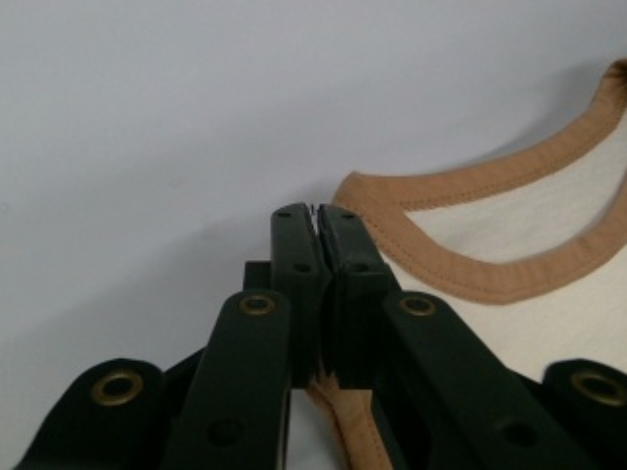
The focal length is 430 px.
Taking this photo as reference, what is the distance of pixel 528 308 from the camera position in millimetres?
134

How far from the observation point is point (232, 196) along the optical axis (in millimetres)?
139

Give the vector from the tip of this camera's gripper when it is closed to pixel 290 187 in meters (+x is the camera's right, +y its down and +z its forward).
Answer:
(-0.010, -0.023, 0.031)

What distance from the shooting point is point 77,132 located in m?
0.136

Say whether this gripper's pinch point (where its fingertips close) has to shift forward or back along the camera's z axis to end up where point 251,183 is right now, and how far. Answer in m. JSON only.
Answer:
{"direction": "forward", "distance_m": 0.029}

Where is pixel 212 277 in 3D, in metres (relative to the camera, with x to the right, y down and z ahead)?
(-0.031, 0.013, 0.128)

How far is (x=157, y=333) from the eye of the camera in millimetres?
119

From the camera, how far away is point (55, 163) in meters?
0.131

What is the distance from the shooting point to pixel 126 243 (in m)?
0.127

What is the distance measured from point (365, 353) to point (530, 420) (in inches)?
1.36

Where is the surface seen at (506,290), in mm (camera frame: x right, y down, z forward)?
(58, 17, 132)

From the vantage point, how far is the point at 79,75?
0.143 metres

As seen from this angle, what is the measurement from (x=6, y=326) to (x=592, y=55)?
0.813ft

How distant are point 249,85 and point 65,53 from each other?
2.64 inches

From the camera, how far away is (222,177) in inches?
5.53

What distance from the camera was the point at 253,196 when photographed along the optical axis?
140 millimetres

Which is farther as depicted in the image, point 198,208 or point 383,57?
point 383,57

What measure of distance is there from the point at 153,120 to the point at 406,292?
4.26 inches

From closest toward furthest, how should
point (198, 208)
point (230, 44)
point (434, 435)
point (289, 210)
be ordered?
1. point (434, 435)
2. point (289, 210)
3. point (198, 208)
4. point (230, 44)

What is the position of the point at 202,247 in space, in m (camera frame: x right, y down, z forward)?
(-0.035, 0.004, 0.131)

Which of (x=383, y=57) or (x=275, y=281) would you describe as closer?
(x=275, y=281)

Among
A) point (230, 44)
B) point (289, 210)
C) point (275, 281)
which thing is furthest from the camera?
point (230, 44)

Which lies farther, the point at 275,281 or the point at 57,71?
the point at 57,71

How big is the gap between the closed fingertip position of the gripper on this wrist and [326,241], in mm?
15

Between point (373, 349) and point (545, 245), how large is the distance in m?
0.093

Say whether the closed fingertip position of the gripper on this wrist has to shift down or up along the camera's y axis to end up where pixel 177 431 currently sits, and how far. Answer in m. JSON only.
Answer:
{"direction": "down", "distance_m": 0.017}

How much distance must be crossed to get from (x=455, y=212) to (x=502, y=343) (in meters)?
0.043
